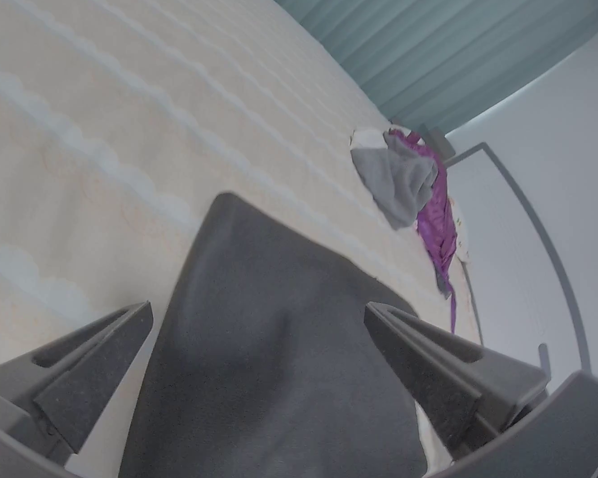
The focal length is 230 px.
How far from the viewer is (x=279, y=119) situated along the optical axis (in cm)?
26.3

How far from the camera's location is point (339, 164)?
0.35 m

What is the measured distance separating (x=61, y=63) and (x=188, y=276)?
0.578ft

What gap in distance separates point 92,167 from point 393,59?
5.390 feet

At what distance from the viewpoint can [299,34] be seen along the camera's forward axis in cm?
67.2

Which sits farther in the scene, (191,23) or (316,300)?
(191,23)

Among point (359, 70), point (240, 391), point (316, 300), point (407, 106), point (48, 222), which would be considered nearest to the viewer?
point (48, 222)

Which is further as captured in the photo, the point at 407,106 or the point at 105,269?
the point at 407,106

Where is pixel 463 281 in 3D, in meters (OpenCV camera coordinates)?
(0.742, 0.209, 0.963)

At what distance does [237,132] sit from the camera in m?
0.20

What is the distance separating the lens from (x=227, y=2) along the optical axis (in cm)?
31.8

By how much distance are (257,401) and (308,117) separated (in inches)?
14.11

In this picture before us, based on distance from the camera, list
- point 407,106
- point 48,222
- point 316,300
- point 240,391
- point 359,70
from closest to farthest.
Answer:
1. point 48,222
2. point 240,391
3. point 316,300
4. point 359,70
5. point 407,106

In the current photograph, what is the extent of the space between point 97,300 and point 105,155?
0.270 ft

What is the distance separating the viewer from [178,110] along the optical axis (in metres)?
0.15

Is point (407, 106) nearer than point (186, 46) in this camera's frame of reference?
No

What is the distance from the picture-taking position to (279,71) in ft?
1.10

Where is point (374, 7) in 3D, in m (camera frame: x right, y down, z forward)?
(0.489, -1.250, 0.897)

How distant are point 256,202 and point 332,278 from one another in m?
0.09

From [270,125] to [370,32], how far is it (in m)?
1.39

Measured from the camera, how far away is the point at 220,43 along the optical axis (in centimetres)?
23.2

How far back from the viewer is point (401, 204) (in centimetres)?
40.9

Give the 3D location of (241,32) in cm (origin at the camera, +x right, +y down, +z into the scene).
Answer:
(-8.8, -35.5, 29.7)
